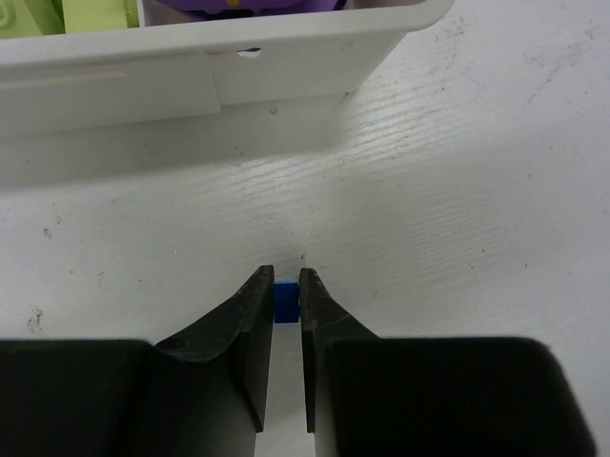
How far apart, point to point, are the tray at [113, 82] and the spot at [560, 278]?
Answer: 19.3 centimeters.
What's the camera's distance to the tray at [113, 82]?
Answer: 10.9 centimeters.
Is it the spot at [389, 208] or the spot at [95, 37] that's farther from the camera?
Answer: The spot at [389, 208].
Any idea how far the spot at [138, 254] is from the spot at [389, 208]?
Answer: 10.6 centimeters.
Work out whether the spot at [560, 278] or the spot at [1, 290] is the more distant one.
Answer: The spot at [560, 278].
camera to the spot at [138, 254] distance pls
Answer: 15.1 centimeters.
